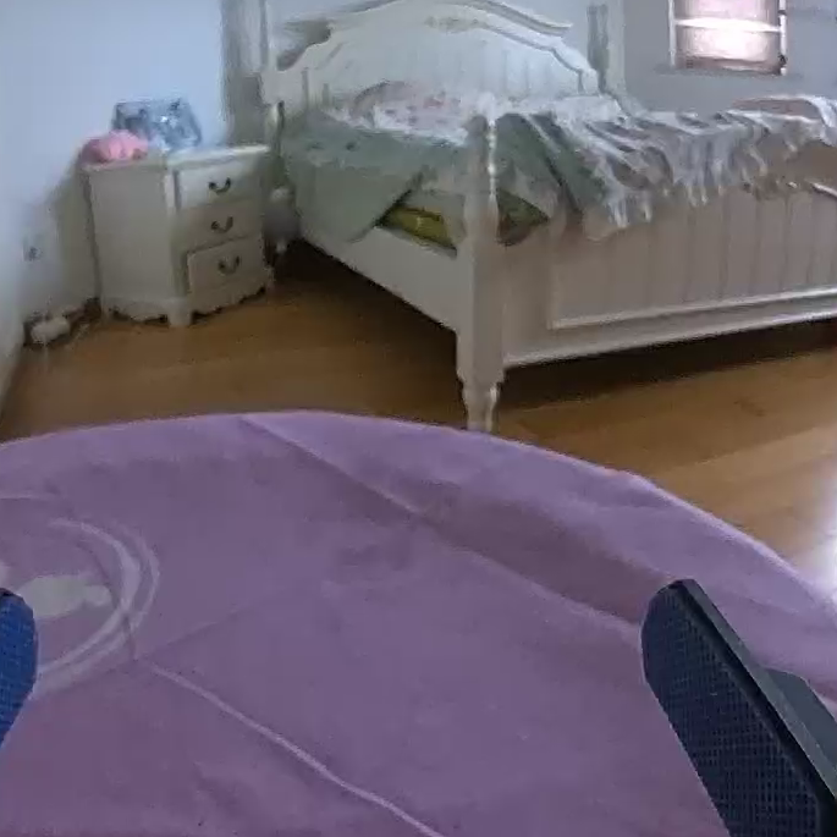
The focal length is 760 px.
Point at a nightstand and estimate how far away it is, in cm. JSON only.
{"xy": [193, 238], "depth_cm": 261.4}
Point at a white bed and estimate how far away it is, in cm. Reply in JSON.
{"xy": [633, 214], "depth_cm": 157.1}
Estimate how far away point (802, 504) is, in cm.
131.6
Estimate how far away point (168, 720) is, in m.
0.235
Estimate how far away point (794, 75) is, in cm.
328.2
